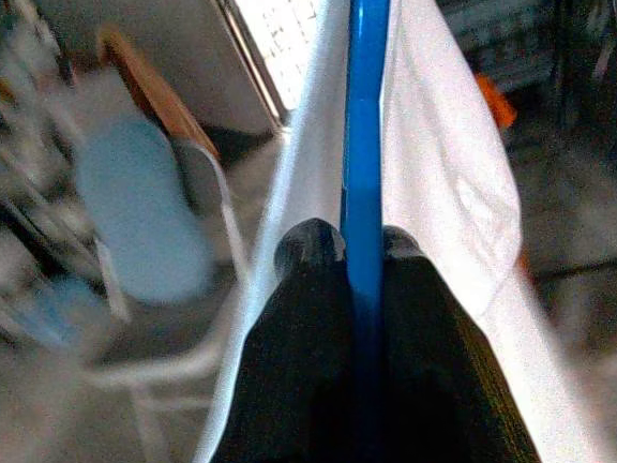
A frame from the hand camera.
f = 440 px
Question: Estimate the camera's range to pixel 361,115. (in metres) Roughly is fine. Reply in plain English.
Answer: 0.09 meters, roughly.

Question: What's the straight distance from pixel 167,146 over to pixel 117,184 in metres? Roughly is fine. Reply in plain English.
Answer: Just about 0.16 meters.

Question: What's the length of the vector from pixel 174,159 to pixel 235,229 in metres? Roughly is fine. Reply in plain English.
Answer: Somewhere around 0.21 meters.

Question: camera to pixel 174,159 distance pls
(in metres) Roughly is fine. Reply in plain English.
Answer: Estimated at 0.97 meters.

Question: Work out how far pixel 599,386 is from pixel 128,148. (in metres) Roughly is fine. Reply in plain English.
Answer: Straight line: 1.13 meters.

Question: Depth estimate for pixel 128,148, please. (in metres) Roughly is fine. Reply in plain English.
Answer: Roughly 0.96 meters.

